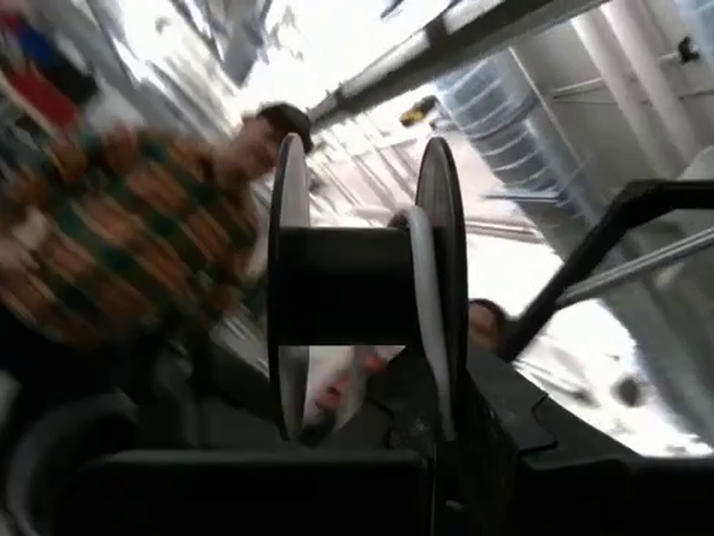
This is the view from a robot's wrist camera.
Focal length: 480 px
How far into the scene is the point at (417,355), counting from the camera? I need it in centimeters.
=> That's 9.3 centimeters.
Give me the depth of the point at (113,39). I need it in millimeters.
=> The point at (113,39) sits about 4912 millimeters away.
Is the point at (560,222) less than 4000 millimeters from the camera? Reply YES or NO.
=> YES
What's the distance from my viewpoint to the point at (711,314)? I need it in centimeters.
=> It's 224.9 centimeters away.
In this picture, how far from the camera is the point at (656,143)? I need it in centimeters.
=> About 225.4 centimeters.
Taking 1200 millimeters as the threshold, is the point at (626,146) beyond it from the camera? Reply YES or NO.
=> YES
